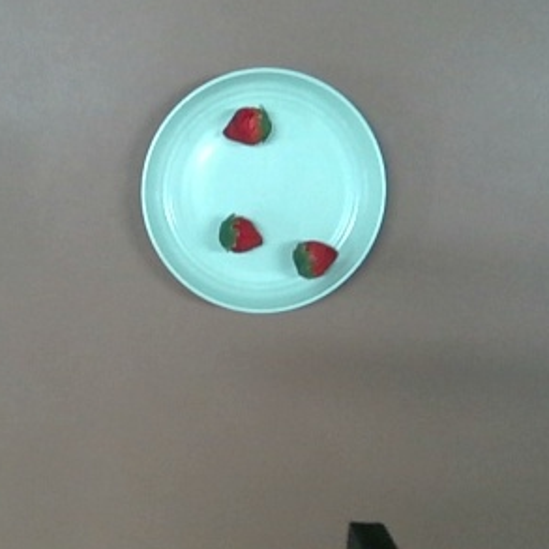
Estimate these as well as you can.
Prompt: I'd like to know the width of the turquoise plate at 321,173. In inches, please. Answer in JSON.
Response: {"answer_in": 8}

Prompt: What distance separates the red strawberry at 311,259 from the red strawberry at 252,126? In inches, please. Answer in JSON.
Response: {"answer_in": 5}

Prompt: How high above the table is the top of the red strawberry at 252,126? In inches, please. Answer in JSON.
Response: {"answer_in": 1}

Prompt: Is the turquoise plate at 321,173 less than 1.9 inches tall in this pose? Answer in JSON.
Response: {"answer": true}

